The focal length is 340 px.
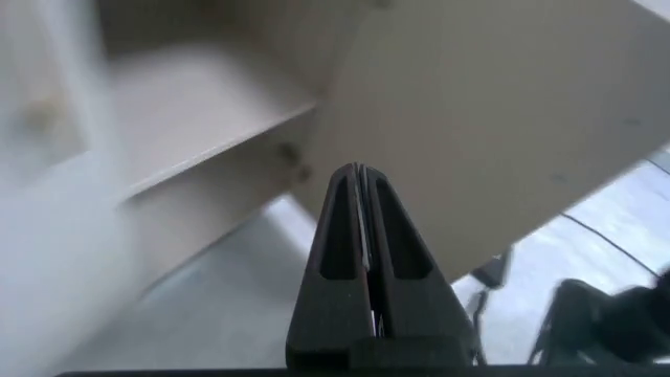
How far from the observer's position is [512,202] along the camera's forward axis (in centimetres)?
48.0

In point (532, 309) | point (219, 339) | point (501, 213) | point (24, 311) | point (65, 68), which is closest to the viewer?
point (65, 68)

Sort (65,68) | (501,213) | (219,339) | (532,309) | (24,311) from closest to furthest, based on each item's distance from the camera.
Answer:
1. (65,68)
2. (24,311)
3. (501,213)
4. (219,339)
5. (532,309)

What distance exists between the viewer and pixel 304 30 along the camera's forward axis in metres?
0.552

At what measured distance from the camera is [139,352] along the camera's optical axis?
626 mm

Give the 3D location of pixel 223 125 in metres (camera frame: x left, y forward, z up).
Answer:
(0.151, 0.470, 0.095)

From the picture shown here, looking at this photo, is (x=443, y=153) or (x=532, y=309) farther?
(x=532, y=309)

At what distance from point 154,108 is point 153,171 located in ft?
0.338

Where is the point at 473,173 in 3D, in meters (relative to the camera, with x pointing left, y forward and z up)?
(-0.208, 0.499, 0.030)

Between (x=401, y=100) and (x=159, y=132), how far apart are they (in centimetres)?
34.0

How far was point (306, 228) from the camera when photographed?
90.2 centimetres

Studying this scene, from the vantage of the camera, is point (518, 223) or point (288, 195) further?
point (288, 195)

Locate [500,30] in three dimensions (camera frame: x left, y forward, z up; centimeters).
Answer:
(-19.6, 39.1, 19.0)

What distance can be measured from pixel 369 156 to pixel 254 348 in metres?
0.460

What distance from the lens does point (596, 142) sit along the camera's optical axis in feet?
1.249

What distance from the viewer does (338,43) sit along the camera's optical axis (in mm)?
526

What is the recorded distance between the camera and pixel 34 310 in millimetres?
384

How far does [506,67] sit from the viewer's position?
1.334ft

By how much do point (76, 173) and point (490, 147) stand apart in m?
0.471

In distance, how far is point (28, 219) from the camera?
28.0 cm

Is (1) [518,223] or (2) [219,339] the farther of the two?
(2) [219,339]

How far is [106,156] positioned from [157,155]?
0.357 ft

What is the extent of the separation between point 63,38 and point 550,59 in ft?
1.458
